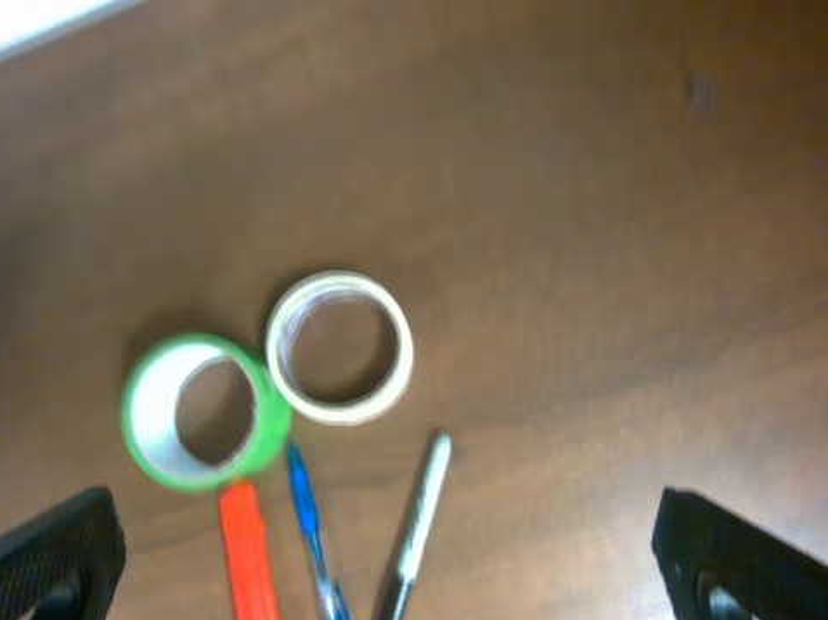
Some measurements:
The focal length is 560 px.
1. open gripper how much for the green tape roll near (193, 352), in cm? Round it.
The green tape roll near (193, 352): about 9 cm.
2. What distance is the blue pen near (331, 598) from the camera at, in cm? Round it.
Estimated at 34 cm.
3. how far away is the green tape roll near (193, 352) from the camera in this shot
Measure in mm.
That's 353 mm.
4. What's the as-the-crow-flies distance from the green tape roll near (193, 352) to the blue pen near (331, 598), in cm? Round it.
About 17 cm, straight-line.
